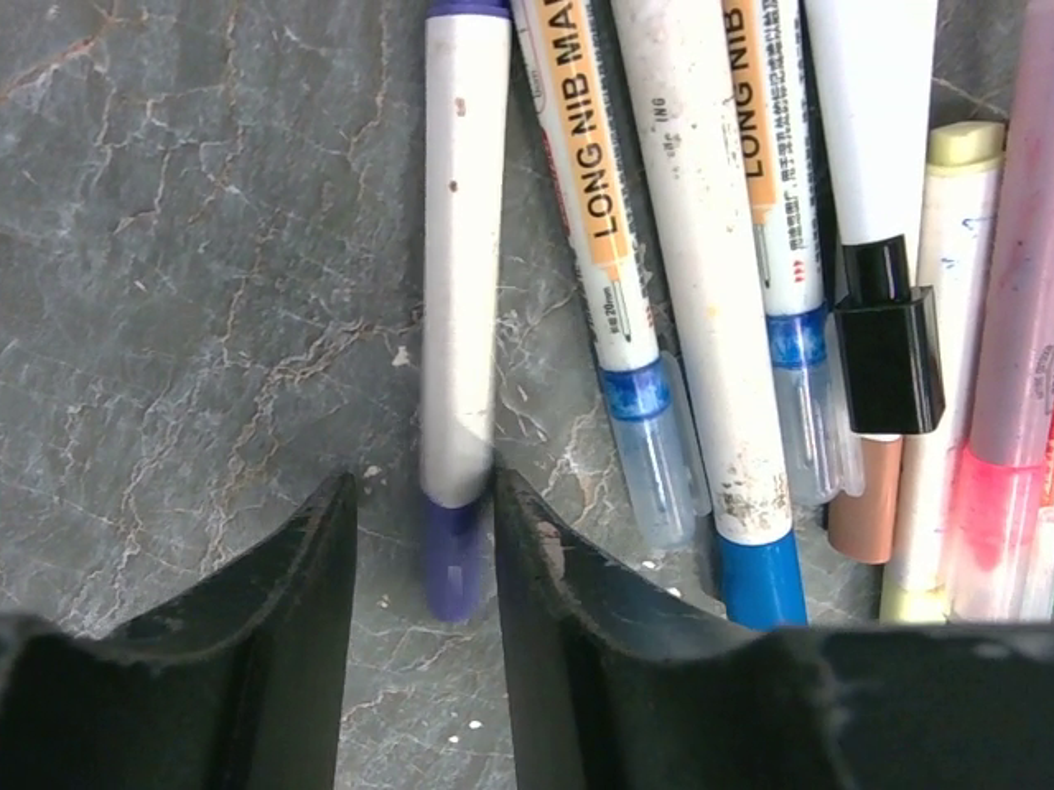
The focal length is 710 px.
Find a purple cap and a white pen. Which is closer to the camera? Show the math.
Purple cap: at (455, 522), depth ~ 14.8 cm
White pen: at (483, 66), depth ~ 11.1 cm
Comparison: 11.1 < 14.8
Closer to the camera: white pen
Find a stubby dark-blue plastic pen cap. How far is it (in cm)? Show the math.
Location: (760, 580)
Endpoints: (720, 587), (798, 575)
Apparent size = sqrt((798 - 720)**2 + (587 - 575)**2) = 79 px
Real size ~ 1.5 cm
Distance = focal length * real size / apparent size = 710 * 1.5 / 79 = 13.5 cm
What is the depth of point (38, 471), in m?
0.15
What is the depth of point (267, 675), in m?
0.07
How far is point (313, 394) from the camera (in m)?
0.14
